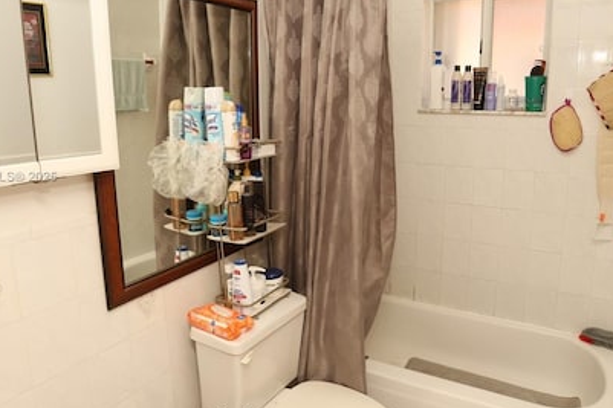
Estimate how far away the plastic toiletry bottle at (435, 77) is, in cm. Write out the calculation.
Endpoints: (437, 50), (436, 110)
Actual span ≈ 31.7 cm
Apparent span = √((437 - 436)² + (110 - 50)²) = 60 px
Focal length ≈ 460 px
Distance from the camera = focal length · actual span / apparent span = 460 · 31.7 / 60 = 243.0 cm
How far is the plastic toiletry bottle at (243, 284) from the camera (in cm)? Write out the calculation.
Endpoints: (237, 259), (243, 305)
Actual span ≈ 16.5 cm
Apparent span = √((243 - 237)² + (305 - 259)²) = 46 px
Distance from the camera = focal length · actual span / apparent span = 460 · 16.5 / 46 = 165.0 cm
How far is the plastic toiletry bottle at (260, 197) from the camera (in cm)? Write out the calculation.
Endpoints: (259, 170), (261, 231)
Actual span ≈ 23.5 cm
Apparent span = √((261 - 259)² + (231 - 170)²) = 61 px
Distance from the camera = focal length · actual span / apparent span = 460 · 23.5 / 61 = 177.2 cm
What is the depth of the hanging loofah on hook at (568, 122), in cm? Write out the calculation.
Endpoints: (566, 98), (566, 153)
Actual span ≈ 25.7 cm
Apparent span = 153 - 98 = 55 px
Distance from the camera = focal length · actual span / apparent span = 460 · 25.7 / 55 = 214.9 cm
